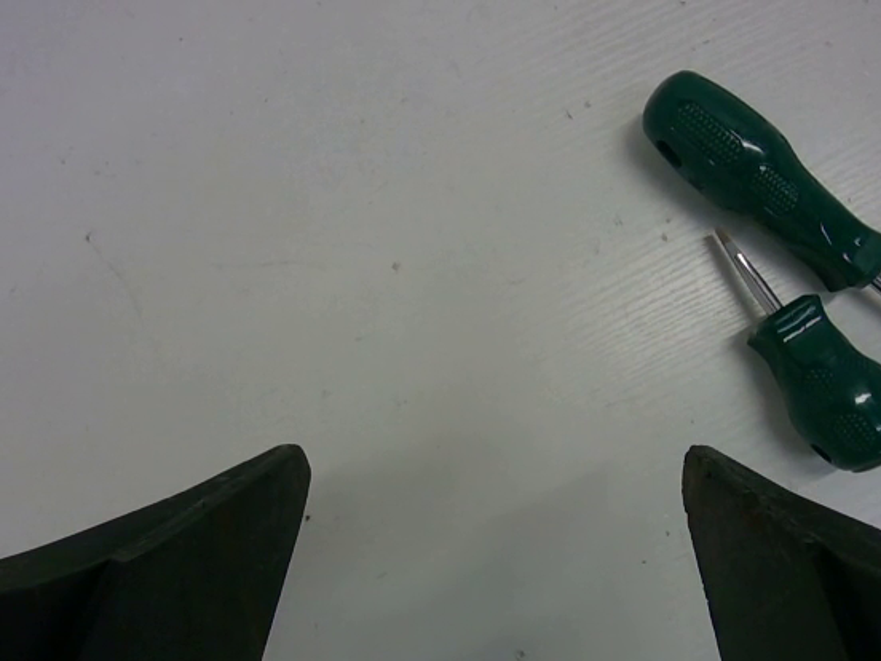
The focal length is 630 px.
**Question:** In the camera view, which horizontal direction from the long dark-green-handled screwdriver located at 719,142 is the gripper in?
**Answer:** Left.

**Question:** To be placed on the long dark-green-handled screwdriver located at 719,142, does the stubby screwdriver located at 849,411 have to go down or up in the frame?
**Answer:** Up.

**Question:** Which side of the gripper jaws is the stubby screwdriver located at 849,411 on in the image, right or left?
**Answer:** Right.

